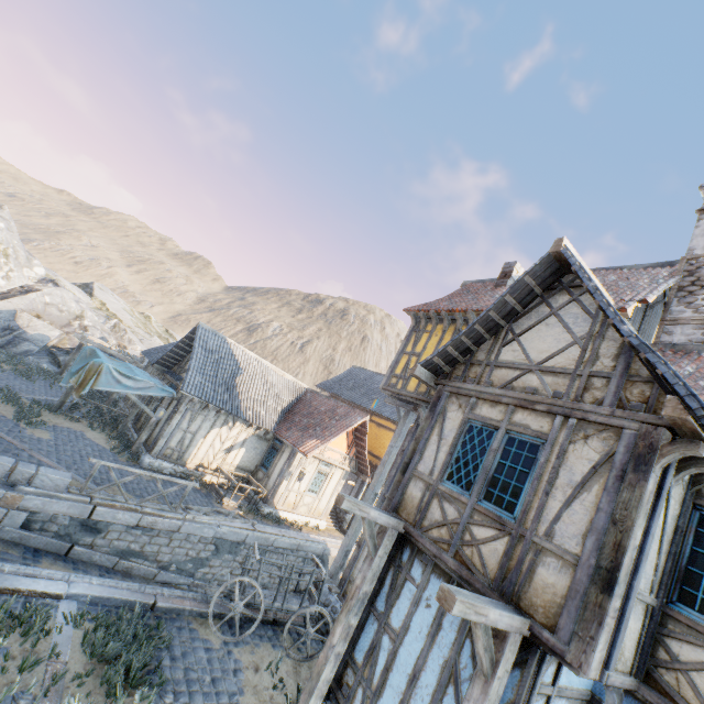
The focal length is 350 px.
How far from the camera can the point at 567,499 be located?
15.9ft

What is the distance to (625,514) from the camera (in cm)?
431

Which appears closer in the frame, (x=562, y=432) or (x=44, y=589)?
(x=562, y=432)

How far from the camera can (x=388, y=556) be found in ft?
22.5

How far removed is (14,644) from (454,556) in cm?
688

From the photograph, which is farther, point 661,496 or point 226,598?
point 226,598

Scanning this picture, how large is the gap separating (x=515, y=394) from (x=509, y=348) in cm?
112

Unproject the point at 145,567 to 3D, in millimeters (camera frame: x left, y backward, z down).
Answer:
(6546, -11172, 6825)

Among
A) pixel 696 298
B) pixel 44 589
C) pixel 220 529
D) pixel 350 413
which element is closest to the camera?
pixel 44 589

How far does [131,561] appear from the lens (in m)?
10.9

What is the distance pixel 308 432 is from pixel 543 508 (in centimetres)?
1366

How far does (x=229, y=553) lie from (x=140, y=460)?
537 cm

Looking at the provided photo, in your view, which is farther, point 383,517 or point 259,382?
point 259,382

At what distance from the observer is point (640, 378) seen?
496 centimetres

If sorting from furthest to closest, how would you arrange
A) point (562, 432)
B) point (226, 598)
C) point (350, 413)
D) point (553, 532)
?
point (350, 413)
point (226, 598)
point (562, 432)
point (553, 532)

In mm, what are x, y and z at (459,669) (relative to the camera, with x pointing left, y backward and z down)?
(-1520, -4988, 4497)

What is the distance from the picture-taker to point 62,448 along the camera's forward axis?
12352mm

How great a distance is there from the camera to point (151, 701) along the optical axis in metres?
5.43

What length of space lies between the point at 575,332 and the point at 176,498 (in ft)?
45.6

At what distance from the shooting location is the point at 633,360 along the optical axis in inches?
203

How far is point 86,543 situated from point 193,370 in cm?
731

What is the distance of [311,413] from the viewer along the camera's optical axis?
1928 centimetres

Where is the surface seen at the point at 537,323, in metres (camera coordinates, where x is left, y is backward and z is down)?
(-3.58, -6.80, -0.54)
